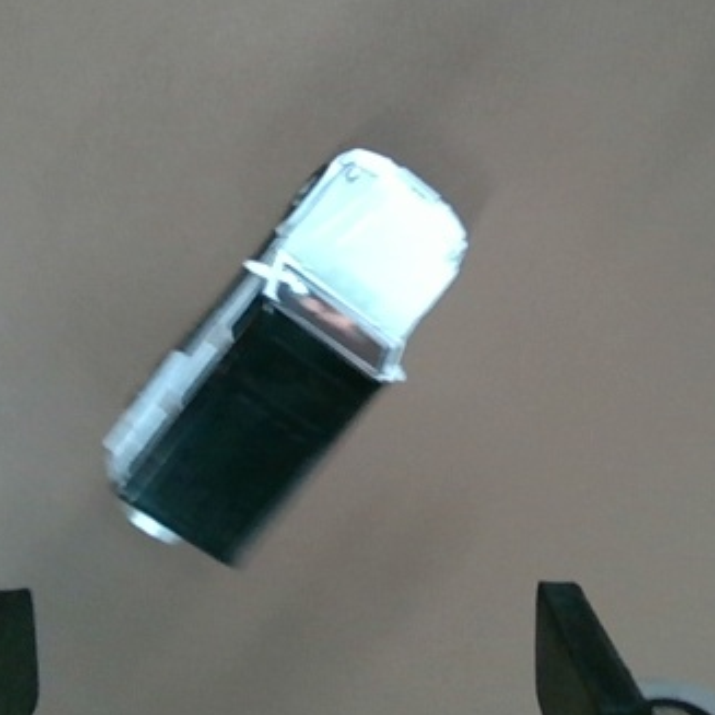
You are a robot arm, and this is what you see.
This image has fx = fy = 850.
Query: The jeep at pixel (283, 385) sideways from the fingers: how far? (in cm) Number only. Positive means right.
Result: -0.7
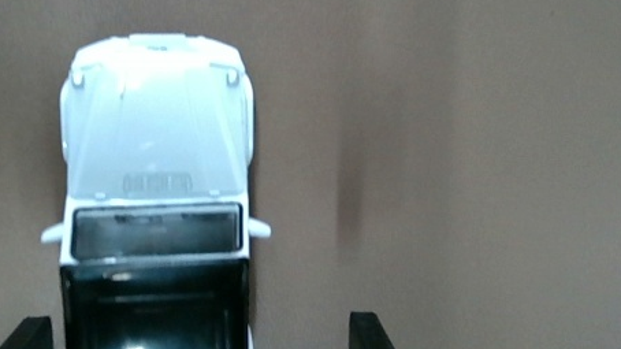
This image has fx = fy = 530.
Query: The white jeep toy at pixel (152, 137) sideways from the fingers: how far? (in cm) Number only. Use signs: + is right.
Result: -1.1
